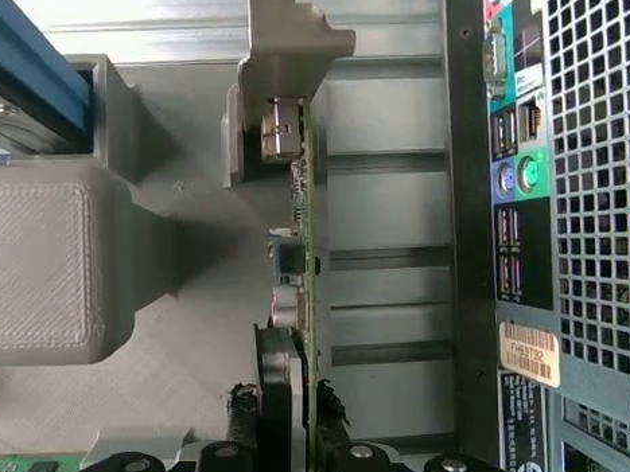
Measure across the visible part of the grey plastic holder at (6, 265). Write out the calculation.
Physical size ≈ 2.9 cm
Opposite edges: (39, 158), (48, 364)
Size in the image = √((48 - 39)² + (364 - 158)²) = 206 px
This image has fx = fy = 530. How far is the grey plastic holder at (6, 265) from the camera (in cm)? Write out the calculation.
Depth = focal length · physical size / size in the image = 530 · 2.9 / 206 = 7.5 cm
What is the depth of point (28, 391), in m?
0.212
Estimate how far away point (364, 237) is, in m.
0.222
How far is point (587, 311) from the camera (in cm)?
15.4
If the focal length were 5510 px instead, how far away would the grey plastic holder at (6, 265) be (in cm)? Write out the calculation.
Depth = focal length · physical size / size in the image = 5510 · 2.9 / 206 = 77.6 cm
